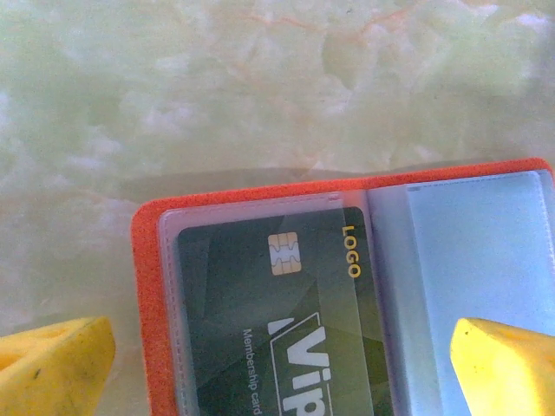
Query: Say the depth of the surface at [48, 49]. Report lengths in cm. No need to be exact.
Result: 10
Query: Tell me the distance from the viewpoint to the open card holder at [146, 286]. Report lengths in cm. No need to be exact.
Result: 9
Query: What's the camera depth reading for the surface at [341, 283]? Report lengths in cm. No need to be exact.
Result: 10
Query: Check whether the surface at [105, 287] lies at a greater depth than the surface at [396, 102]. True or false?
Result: false
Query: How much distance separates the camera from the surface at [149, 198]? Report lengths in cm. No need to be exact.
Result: 11
